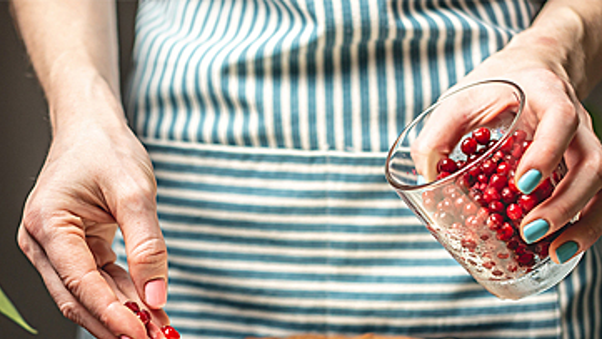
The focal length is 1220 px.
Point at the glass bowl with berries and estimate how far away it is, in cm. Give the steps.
Location: (477, 186)
Opposite edges: (442, 96), (521, 298)
Apparent size = √((521 - 442)² + (298 - 96)²) = 217 px
Physical size ≈ 11.7 cm
Depth = focal length × physical size / apparent size = 1220 × 11.7 / 217 = 65.8 cm
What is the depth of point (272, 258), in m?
0.919
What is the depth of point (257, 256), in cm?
91.8
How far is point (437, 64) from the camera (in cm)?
87.6
